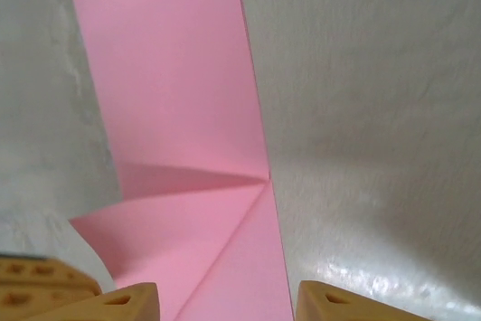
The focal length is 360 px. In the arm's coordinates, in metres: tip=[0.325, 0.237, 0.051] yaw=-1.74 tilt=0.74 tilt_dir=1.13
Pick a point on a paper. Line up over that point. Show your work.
Paper: pixel (193, 228)
Where the gripper would land: (306, 243)
Gap right in the picture ≈ -0.057 m
Gap up in the picture ≈ -0.013 m (measured in the arm's xy plane; from this camera angle, the point appears above the landing spot)
Picture right, in the arm's axes = (cos(yaw), sin(yaw)) = (cos(-1.74), sin(-1.74)) = (-0.168, -0.986)
Picture up, in the arm's axes = (-sin(yaw), cos(yaw)) = (0.986, -0.168)
Move = gap right * picture right + gap up * picture up = -0.057 * (-0.168, -0.986) + (-0.013) * (0.986, -0.168) = (-0.003, 0.058) m
New position = tip + move = (0.325, 0.237) + (-0.003, 0.058) = (0.322, 0.295) m
Distance to move = sqrt((-0.003)^2 + 0.058^2) = 0.058 m
Lined up before moving (within 0.02 m)? 0.058 >= 0.02, so no
